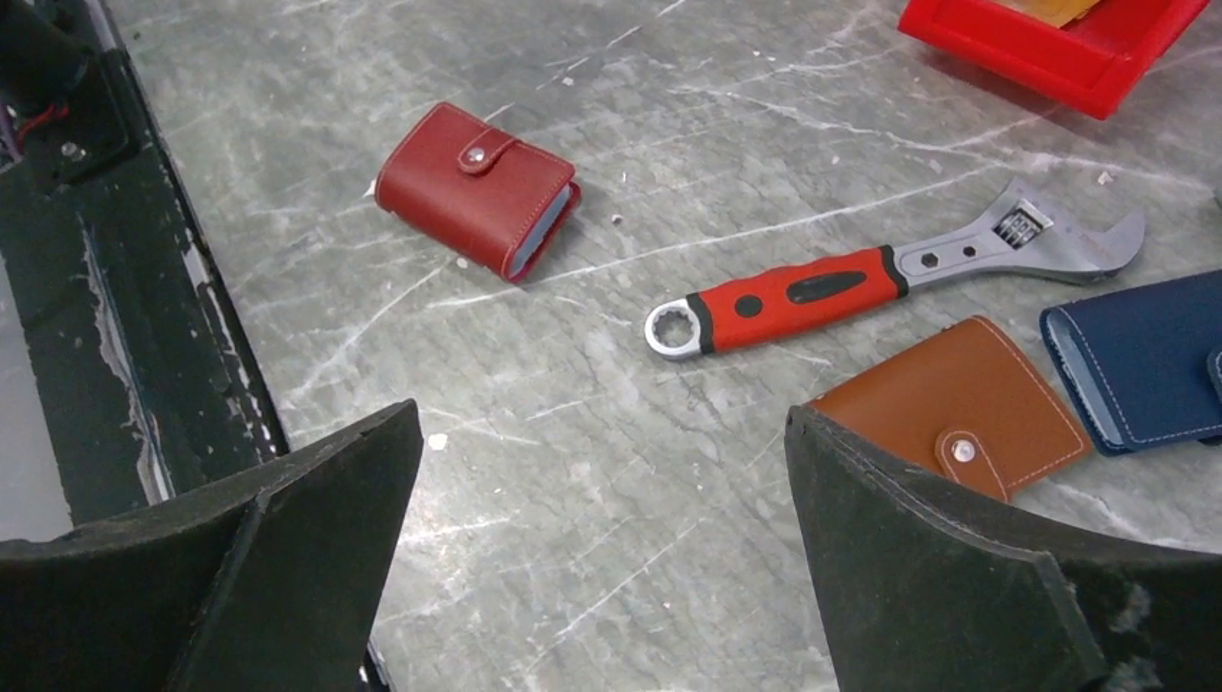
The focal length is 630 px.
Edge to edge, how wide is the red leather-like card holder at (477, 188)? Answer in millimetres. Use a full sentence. The true width of the red leather-like card holder at (477, 188) is 73 mm.
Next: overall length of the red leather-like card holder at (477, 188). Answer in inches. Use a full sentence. The estimated length of the red leather-like card holder at (477, 188) is 4 in.
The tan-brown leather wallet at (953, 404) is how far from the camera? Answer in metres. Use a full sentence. The distance from the camera to the tan-brown leather wallet at (953, 404) is 0.28 m.
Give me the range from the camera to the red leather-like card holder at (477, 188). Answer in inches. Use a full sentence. The z-distance from the camera to the red leather-like card holder at (477, 188) is 14 in.
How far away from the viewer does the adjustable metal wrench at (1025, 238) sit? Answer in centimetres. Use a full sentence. In this image, the depth of the adjustable metal wrench at (1025, 238) is roughly 32 cm.
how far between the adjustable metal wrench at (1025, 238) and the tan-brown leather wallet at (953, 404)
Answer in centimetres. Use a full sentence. The adjustable metal wrench at (1025, 238) and the tan-brown leather wallet at (953, 404) sit about 10 cm from each other.
